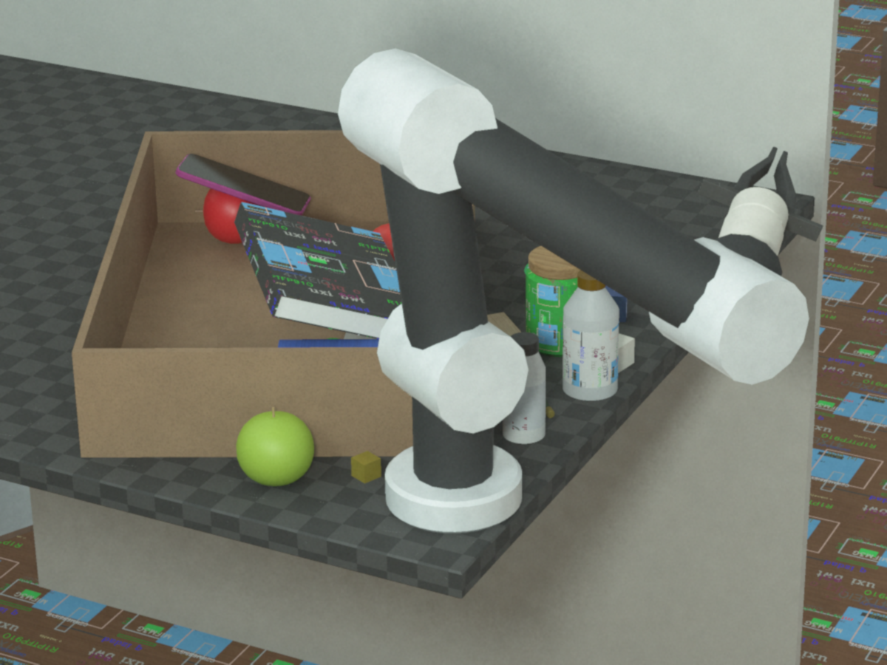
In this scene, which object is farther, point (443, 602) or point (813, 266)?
point (443, 602)

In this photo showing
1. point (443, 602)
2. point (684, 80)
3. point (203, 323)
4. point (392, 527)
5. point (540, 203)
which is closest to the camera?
point (540, 203)

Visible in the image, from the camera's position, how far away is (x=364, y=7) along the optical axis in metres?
3.33

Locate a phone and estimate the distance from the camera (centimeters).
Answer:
[242,185], 296.5 centimeters

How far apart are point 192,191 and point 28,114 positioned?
1.527ft

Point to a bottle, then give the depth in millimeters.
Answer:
(590,341), 2624 millimeters

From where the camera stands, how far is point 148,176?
3.01 metres

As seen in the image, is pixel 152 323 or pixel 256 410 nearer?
pixel 256 410

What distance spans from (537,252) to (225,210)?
0.44 meters

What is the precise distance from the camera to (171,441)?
8.358 feet

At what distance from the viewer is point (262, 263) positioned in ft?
8.59

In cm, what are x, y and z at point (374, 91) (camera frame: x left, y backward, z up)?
(6.2, -224.8, 21.6)

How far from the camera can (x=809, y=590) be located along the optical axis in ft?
13.21

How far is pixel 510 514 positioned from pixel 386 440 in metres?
0.18

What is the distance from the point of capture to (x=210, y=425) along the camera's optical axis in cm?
253.8

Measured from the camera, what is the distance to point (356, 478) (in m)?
2.51

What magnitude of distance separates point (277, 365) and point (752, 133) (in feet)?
2.92

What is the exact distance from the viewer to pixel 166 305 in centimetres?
287.2

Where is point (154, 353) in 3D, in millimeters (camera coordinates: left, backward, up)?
(290, -2503, -21)
